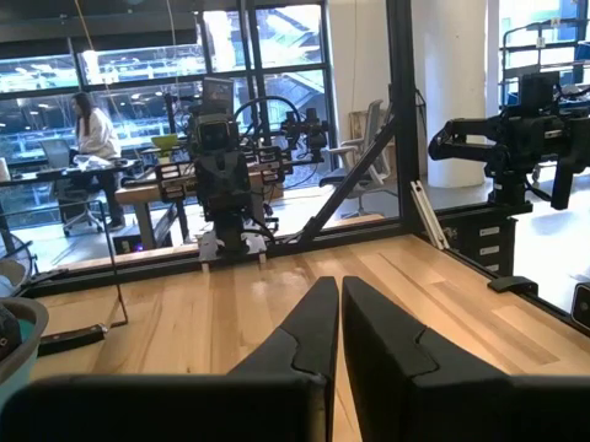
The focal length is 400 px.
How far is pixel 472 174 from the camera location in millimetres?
4156

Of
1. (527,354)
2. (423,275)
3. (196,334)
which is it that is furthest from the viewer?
(423,275)

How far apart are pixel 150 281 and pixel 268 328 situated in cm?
31.7

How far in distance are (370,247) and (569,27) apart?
15.077 feet

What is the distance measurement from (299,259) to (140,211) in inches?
61.40

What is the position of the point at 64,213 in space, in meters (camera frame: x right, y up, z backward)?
(-2.177, 0.075, -3.814)

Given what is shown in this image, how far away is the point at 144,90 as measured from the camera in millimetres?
3757

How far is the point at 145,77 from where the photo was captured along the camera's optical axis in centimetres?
374.4

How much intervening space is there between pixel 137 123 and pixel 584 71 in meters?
4.460

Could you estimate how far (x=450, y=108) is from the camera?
3.814m

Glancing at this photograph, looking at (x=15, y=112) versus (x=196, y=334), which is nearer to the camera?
(x=196, y=334)

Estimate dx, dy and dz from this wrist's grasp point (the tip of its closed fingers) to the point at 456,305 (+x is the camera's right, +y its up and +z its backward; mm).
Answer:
(195, -88, -396)

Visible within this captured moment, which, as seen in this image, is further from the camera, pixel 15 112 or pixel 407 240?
pixel 15 112

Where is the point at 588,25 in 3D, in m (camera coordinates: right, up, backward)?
(2.936, 1.963, -3.873)

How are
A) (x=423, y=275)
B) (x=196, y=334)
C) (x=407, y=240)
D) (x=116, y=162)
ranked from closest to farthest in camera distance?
(x=196, y=334) → (x=423, y=275) → (x=407, y=240) → (x=116, y=162)

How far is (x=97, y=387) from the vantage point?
0.112 feet

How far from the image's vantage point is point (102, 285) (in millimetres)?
737

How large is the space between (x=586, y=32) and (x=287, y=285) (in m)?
4.817

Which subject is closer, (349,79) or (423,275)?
(423,275)

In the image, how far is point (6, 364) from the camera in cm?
26.0

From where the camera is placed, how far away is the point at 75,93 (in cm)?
366.2

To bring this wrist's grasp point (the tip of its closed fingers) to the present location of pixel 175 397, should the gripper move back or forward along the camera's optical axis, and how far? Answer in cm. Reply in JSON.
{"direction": "back", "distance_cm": 7.5}

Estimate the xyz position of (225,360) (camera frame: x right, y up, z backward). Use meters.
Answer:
(-0.079, -0.160, -0.456)

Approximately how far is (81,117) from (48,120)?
463 millimetres

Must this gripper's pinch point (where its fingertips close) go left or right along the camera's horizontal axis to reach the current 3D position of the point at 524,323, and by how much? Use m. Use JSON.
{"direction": "right", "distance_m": 0.250}

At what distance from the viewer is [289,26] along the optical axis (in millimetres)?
3889

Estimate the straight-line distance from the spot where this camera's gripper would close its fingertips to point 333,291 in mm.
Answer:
16
